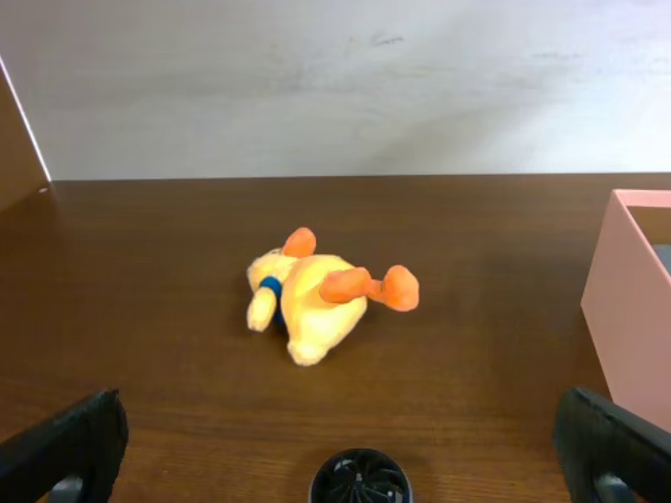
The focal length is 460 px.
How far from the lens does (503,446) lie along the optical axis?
0.264m

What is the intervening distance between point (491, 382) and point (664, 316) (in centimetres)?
11.5

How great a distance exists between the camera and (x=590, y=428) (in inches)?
3.20

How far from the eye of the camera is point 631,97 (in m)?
0.521

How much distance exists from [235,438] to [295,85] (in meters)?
0.432

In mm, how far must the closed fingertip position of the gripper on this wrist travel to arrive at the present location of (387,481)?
155

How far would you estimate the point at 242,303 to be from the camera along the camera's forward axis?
0.402 metres

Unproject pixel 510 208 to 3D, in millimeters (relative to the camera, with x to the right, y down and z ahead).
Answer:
(200, -49, 513)

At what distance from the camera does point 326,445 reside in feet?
0.902

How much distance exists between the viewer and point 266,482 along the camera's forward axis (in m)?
0.258

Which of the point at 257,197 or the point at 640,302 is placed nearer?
the point at 640,302

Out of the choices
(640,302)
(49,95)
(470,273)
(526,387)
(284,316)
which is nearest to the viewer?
(640,302)

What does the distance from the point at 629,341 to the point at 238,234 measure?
0.382 m

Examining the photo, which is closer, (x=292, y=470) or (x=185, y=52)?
(x=292, y=470)

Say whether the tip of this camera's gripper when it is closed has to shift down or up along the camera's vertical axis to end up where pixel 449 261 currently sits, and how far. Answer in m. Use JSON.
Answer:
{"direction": "up", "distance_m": 0.024}

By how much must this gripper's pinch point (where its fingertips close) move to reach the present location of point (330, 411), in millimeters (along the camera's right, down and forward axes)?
(-4, 70, 201)

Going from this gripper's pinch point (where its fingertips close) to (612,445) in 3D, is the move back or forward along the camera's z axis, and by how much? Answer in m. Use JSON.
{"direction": "back", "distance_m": 0.020}

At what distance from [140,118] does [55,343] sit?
358 mm

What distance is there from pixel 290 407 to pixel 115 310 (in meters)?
0.203

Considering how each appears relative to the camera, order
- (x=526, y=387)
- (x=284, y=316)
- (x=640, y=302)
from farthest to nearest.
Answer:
(x=284, y=316) > (x=526, y=387) > (x=640, y=302)

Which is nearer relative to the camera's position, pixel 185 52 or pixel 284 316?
pixel 284 316

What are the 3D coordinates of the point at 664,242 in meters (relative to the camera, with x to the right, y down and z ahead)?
(0.235, -0.007, 0.317)

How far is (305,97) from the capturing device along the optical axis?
1.886 feet

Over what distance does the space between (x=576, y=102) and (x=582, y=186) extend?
100 millimetres

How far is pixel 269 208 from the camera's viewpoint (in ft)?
1.837

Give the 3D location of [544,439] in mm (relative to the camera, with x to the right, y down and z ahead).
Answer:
(124, 112, 266)

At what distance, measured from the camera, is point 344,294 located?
0.299 meters
